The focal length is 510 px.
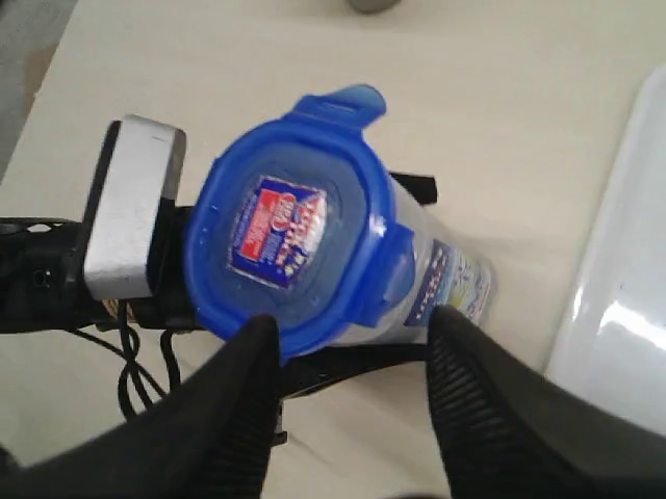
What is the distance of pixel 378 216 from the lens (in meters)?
0.144

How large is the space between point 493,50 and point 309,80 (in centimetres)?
14.9

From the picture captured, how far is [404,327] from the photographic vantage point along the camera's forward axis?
0.641ft

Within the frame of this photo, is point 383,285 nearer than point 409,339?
Yes

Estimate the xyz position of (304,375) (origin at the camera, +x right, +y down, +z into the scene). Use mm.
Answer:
(-12, 62, 219)

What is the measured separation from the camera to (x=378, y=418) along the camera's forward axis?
32.7 cm

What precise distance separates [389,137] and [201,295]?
0.238 metres

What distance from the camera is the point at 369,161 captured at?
0.150m

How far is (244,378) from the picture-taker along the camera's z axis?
85mm

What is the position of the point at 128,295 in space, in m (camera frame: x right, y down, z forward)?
(-0.076, 0.024, 0.194)

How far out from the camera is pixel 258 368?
9.6 cm

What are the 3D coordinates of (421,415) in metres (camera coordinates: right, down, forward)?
(0.055, 0.112, 0.314)

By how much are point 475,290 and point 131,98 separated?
0.432 meters

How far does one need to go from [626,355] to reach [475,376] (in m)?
0.226

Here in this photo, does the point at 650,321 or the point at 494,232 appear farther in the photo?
the point at 494,232

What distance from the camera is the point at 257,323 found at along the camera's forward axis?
0.108 meters

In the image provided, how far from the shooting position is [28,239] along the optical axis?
219mm

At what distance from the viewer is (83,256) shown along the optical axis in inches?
7.31

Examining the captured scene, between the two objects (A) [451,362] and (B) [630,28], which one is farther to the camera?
(B) [630,28]

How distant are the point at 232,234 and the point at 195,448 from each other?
11.1cm

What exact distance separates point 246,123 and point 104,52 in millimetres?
251

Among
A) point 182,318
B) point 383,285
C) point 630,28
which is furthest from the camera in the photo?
point 630,28

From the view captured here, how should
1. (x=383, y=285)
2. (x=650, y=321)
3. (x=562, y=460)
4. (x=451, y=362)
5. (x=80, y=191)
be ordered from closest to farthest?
(x=562, y=460) < (x=451, y=362) < (x=383, y=285) < (x=650, y=321) < (x=80, y=191)
